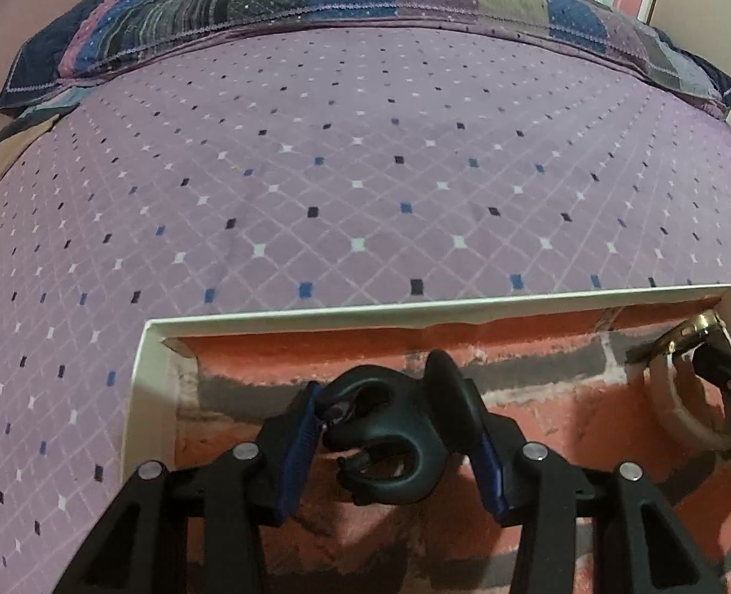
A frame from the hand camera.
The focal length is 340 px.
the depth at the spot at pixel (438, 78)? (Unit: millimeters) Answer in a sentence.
Looking through the camera, the spot at pixel (438, 78) is about 314 millimeters away.
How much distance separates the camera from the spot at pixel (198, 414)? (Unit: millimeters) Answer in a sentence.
Measured from the camera, the spot at pixel (198, 414) is 127 millimeters away.
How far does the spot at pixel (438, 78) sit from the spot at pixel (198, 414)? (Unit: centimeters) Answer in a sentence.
Going straight from the spot at pixel (198, 414) to the spot at pixel (438, 78) covers 38.0 centimeters.
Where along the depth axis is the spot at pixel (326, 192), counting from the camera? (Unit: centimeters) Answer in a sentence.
The camera is separated from the spot at pixel (326, 192) by 19.9 centimeters.
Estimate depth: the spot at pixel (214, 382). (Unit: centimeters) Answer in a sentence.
The spot at pixel (214, 382) lies at roughly 13.5 centimeters from the camera.
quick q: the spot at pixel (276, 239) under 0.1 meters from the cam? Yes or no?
no
